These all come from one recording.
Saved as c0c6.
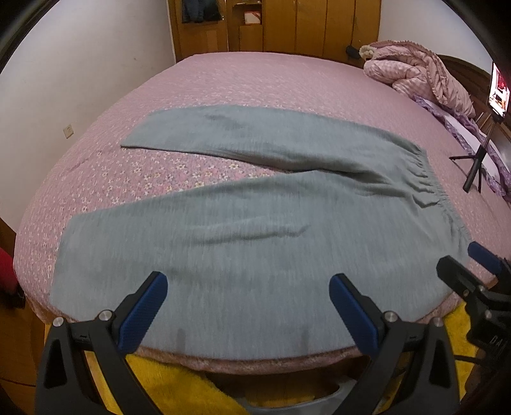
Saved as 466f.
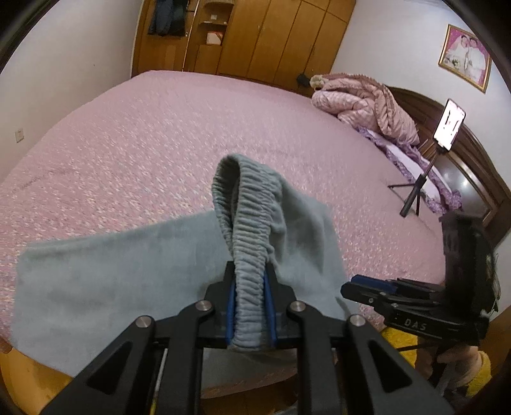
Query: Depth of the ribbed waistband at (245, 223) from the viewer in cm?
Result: about 11.4cm
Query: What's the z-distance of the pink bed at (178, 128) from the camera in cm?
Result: about 37.2cm
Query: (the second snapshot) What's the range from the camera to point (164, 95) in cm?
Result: about 52.4cm
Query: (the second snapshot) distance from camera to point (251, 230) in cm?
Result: about 11.4cm
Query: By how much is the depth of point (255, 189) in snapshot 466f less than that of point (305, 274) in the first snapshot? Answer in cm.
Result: 3.4cm
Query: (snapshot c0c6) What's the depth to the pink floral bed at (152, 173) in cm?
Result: about 25.0cm
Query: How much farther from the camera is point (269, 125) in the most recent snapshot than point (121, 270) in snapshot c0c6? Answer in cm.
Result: 34.5cm
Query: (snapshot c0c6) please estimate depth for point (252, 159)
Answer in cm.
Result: about 24.7cm
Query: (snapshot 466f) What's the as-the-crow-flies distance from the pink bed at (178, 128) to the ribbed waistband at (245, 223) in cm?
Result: about 35.8cm
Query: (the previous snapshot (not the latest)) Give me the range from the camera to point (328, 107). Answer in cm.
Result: about 35.1cm
